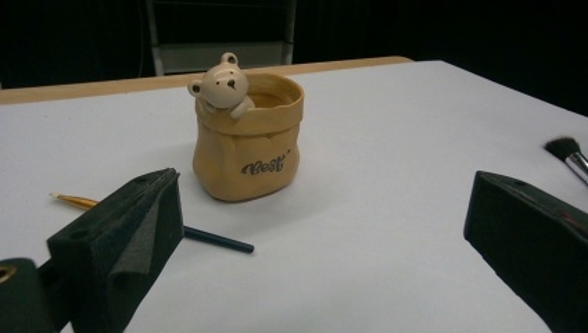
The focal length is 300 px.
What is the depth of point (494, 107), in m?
0.45
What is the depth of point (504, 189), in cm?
7.7
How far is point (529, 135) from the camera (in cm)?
38.3
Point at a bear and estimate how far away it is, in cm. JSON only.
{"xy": [219, 92], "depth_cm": 17.4}
